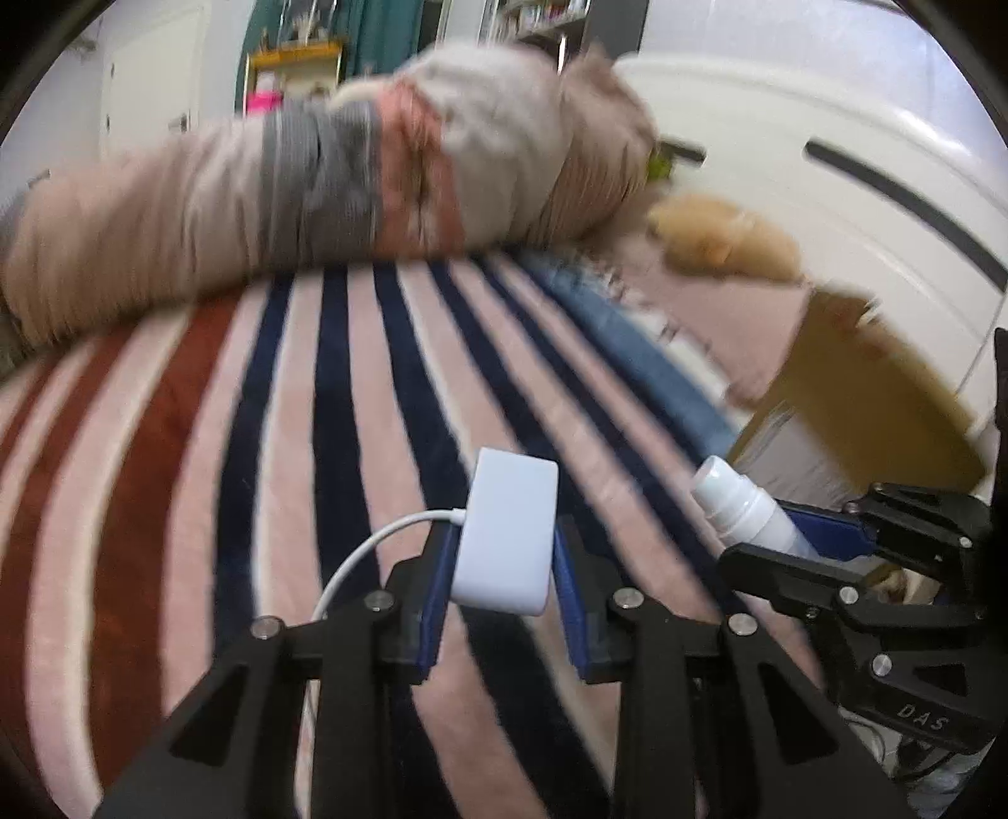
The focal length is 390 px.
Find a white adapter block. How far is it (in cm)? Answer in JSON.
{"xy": [505, 547], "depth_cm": 10.7}
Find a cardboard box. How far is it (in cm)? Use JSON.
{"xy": [824, 407], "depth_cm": 16.5}
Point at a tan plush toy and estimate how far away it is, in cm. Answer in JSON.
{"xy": [712, 237], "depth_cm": 41.1}
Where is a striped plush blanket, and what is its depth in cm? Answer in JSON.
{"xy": [194, 467], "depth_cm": 20.4}
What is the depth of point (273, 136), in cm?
29.9
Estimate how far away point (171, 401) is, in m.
0.24
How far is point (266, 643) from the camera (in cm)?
6.1
